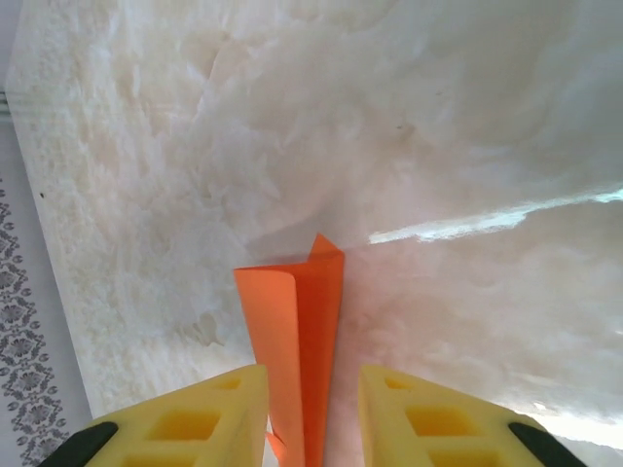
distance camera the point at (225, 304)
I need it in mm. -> Estimated at 267 mm.
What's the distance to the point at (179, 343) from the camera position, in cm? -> Maybe 33.6 cm.
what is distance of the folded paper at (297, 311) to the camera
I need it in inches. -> Looks like 8.1 in.
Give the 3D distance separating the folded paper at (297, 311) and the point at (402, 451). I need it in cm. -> It's about 15.1 cm.
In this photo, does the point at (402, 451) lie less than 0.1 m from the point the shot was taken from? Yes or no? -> yes
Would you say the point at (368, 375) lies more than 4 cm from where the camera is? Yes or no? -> yes
